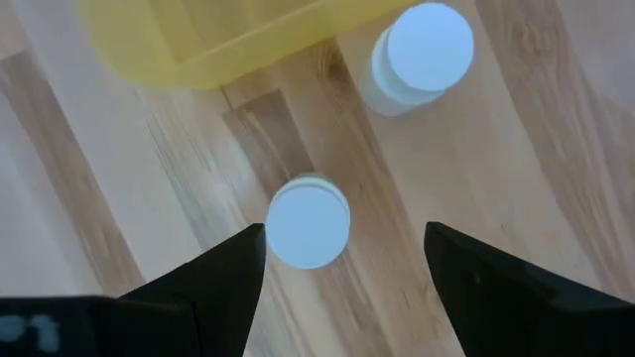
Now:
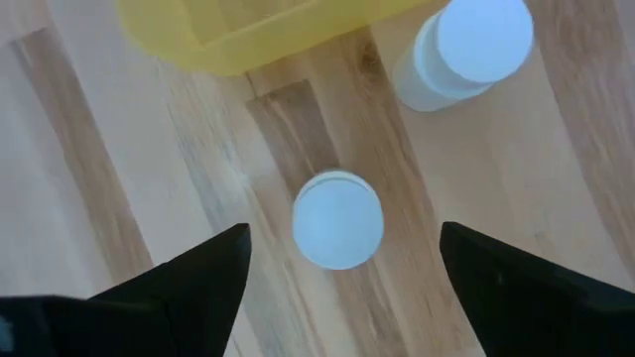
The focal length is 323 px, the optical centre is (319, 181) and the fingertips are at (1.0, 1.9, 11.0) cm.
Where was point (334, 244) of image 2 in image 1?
[305, 245]
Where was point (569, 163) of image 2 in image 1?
[527, 158]
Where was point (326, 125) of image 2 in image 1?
[299, 132]
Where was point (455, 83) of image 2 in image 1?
[410, 92]
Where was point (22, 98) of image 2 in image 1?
[2, 119]
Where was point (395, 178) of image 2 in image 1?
[367, 178]
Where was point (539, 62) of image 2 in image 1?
[493, 63]
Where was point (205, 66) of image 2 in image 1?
[182, 84]
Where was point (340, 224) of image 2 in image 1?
[309, 226]
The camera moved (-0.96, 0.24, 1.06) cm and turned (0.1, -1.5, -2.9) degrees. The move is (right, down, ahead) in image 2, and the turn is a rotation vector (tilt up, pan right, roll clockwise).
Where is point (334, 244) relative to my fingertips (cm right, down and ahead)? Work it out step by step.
Match in image 1: (305, 245)
Lens distortion: small
With the camera's turn undone = (305, 245) rotated by (-0.1, 1.5, 2.9) degrees = (310, 245)
Shift in x = 310 - 334 = -24 px
Pixels from centre = 310 - 319 = -9 px
Depth = (focal length * move right - pixels from centre * move ahead) / shift = (323 * (-0.96) - (-9) * 1.06) / (-24) = (-310.08 - (-9.54)) / (-24) = -300.54 / (-24) = 12.5 cm
Right of the camera = (x - centre x) * depth / focal length = (334 - 319) * 12.5 / 323 = 0.6 cm
Down from the camera = (y - centre y) * depth / focal length = (244 - 181) * 12.5 / 323 = 2.4 cm
Offset = (right, down, depth) - fingertips = (0.6, 2.4, 12.5) - (1.0, 1.9, 11.0) = (-0.4, 0.5, 1.5) cm
If I closed now, would that point be between the fingertips? maybe
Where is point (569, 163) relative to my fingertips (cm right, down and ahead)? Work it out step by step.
Match in image 1: (527, 158)
Lens distortion: small
With the camera's turn undone = (527, 158) rotated by (-0.1, 1.5, 2.9) degrees = (540, 169)
Shift in x = 540 - 569 = -29 px
Pixels from centre = 540 - 319 = 221 px
Depth = (focal length * move right - pixels from centre * move ahead) / shift = (323 * (-0.96) - 221 * 1.06) / (-29) = (-310.08 - 234.26) / (-29) = -544.34 / (-29) = 18.8 cm
Right of the camera ~ 14.7 cm
Down from the camera ~ -1.1 cm
Offset = (right, down, depth) - fingertips = (14.7, -1.1, 18.8) - (1.0, 1.9, 11.0) = (13.7, -3.0, 7.8) cm
If I closed now, would that point be between the fingertips? no
